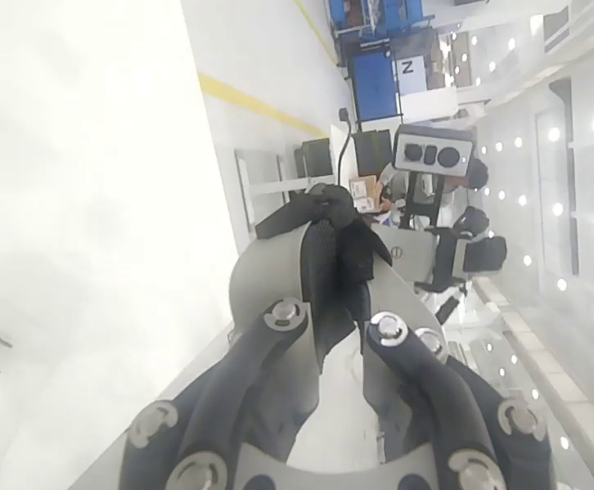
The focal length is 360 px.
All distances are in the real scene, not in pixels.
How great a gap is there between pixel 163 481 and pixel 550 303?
6.800 metres

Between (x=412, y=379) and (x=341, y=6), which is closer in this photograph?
(x=412, y=379)

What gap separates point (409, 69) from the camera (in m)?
5.856

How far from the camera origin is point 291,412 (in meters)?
0.092

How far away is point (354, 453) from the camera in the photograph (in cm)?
380.5

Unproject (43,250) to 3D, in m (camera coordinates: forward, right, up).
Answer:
(0.335, -0.203, -0.004)

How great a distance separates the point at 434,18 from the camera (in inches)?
198.45

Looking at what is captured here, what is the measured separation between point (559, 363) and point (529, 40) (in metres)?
5.021

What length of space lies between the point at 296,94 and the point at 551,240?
15.450 ft

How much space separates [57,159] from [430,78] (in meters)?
6.815

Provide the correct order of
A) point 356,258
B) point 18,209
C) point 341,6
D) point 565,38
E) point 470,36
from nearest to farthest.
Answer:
point 356,258
point 18,209
point 565,38
point 341,6
point 470,36

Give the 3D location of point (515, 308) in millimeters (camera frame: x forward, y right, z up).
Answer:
(5992, 3925, -1129)

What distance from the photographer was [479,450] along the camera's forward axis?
0.201ft

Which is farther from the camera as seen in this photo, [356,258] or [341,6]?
[341,6]

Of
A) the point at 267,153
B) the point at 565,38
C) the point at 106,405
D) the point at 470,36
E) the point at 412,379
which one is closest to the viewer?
the point at 412,379

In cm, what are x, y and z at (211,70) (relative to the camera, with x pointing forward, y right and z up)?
(204.8, -43.9, 95.4)

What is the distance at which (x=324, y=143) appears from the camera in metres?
3.070

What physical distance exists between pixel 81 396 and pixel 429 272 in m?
0.320

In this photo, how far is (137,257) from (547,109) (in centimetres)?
672.6

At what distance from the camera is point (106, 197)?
0.403m

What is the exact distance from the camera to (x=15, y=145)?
32.4 cm

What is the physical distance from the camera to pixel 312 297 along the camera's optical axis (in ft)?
0.363

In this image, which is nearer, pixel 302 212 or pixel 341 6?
pixel 302 212
